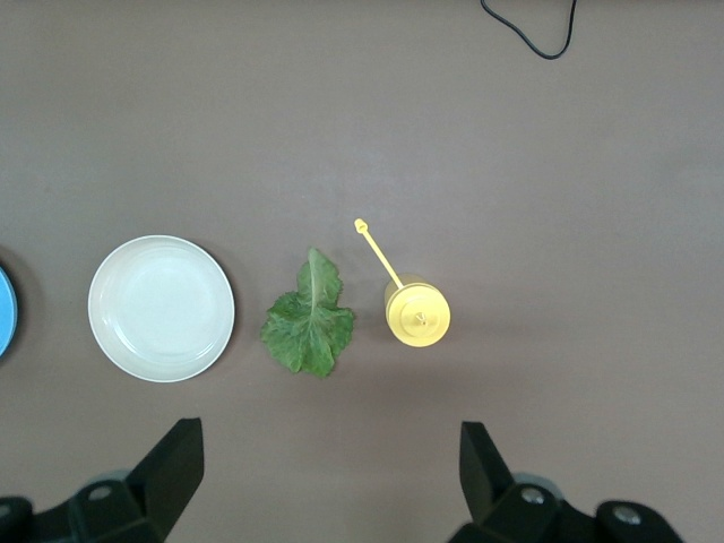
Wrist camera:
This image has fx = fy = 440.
If a spotlight sweeping sideways lit the green lettuce leaf at (x=307, y=324) first and then the yellow squeeze bottle at (x=416, y=313), which way was it moving, right or left? Answer: Right
If the yellow squeeze bottle at (x=416, y=313) were in the middle of the frame, which direction, left or right, would the camera turn to put the green lettuce leaf at (x=307, y=324) there instead? Answer: Left
